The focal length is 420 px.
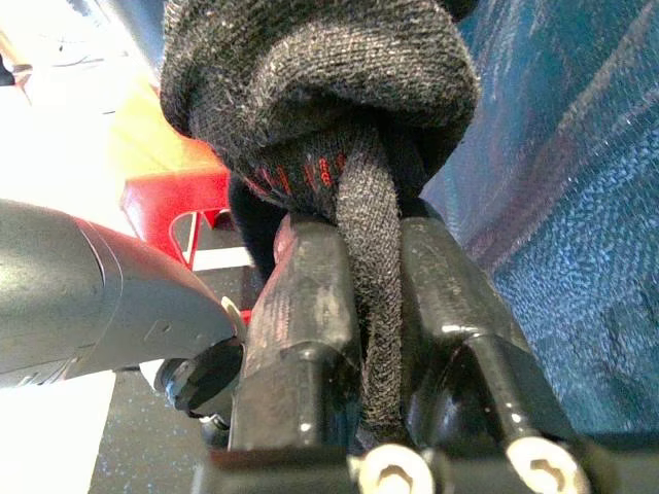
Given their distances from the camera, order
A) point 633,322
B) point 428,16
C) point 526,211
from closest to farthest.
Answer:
point 428,16 < point 633,322 < point 526,211

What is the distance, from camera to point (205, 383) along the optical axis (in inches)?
12.64

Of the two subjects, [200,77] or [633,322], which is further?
[633,322]

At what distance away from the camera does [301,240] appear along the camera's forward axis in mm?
67

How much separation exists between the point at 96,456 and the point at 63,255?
26.62 inches

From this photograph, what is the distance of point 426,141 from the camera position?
0.077 metres

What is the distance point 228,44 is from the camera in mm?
65

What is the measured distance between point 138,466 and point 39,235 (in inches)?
24.76

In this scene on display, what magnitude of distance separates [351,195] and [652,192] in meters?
0.148

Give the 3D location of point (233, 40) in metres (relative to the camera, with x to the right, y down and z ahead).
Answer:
(-0.015, -0.031, 0.064)

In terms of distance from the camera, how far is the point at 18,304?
170mm

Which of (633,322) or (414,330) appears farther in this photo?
(633,322)

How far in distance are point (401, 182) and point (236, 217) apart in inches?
2.29

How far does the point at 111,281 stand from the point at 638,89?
0.822ft

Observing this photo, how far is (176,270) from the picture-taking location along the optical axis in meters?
0.280

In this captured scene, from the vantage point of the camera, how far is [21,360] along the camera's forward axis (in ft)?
0.590

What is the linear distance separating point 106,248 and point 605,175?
0.242 meters

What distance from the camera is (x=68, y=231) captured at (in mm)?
202

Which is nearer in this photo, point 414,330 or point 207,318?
point 414,330

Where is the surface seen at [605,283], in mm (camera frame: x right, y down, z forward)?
(122, 19, 182)

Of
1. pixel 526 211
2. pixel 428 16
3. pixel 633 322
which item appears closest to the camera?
pixel 428 16

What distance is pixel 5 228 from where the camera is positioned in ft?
0.577

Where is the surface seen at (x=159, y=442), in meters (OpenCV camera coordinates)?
(-0.283, 0.336, 0.683)
